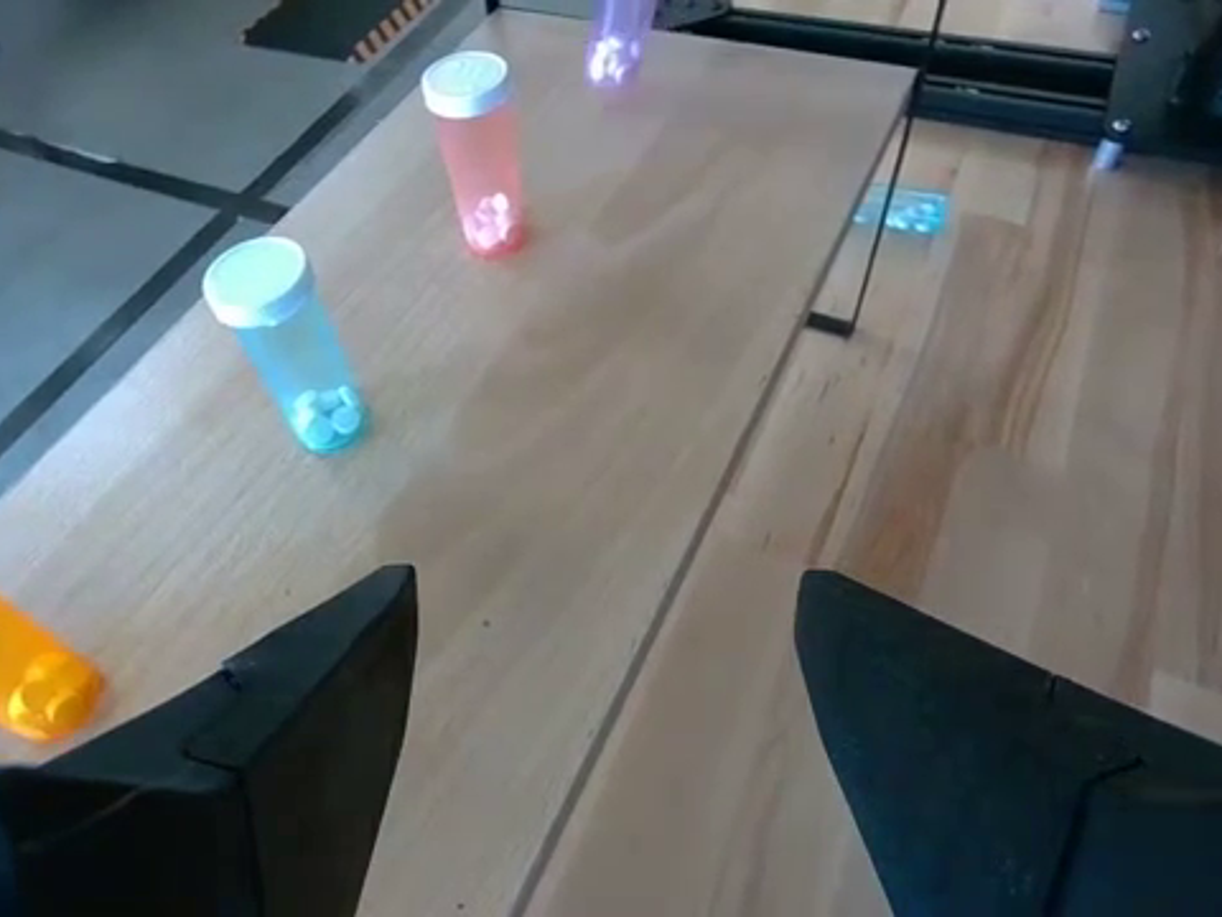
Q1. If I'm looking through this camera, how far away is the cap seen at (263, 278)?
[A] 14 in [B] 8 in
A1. B

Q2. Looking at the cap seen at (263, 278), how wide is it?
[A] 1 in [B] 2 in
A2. A

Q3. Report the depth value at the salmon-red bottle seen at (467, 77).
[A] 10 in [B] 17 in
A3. A

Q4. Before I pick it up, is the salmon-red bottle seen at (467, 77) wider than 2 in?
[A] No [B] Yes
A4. A

